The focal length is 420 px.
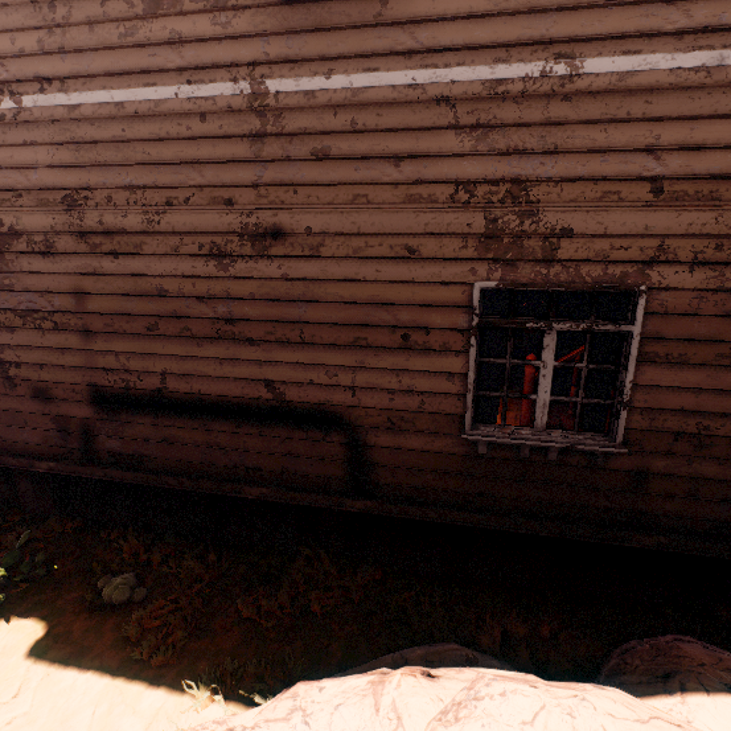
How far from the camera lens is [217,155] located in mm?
3943

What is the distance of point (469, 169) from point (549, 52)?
100 centimetres

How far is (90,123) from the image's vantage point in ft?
13.6

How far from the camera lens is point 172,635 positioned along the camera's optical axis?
4.23 m

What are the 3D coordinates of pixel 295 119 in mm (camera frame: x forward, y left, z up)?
(3705, 617, 2192)

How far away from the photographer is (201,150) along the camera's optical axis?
3967 millimetres

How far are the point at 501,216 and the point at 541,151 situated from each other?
573 mm

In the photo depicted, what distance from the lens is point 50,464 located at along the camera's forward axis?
17.7 feet

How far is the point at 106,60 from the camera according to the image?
3925 millimetres

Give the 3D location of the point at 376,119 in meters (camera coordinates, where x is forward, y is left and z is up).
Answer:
(3.56, -0.10, 2.12)

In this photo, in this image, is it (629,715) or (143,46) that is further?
(143,46)

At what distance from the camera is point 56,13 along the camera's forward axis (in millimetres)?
3902

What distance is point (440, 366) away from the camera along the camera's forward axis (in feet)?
13.3

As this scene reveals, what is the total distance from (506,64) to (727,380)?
3.21 m

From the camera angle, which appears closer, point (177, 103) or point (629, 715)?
point (629, 715)

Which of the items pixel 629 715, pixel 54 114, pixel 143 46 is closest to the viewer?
pixel 629 715

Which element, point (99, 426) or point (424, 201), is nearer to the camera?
point (424, 201)

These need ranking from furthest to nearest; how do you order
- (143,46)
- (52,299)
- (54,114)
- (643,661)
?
(52,299), (54,114), (143,46), (643,661)

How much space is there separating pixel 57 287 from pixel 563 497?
19.0 feet

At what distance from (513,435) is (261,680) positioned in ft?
10.2

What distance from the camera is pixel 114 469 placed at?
17.1ft

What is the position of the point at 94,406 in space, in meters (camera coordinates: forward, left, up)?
(5.12, 3.19, -0.47)

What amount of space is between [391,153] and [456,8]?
1.15 metres
